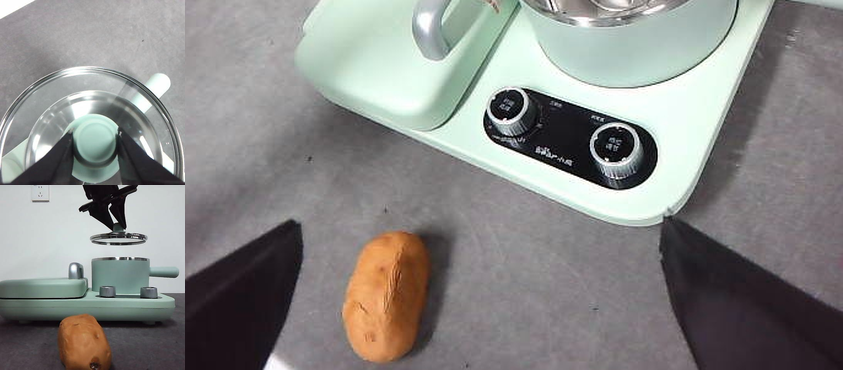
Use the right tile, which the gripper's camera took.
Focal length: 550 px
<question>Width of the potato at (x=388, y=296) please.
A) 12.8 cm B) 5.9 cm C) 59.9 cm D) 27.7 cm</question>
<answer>B) 5.9 cm</answer>
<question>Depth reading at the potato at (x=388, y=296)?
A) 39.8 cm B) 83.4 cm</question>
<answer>A) 39.8 cm</answer>
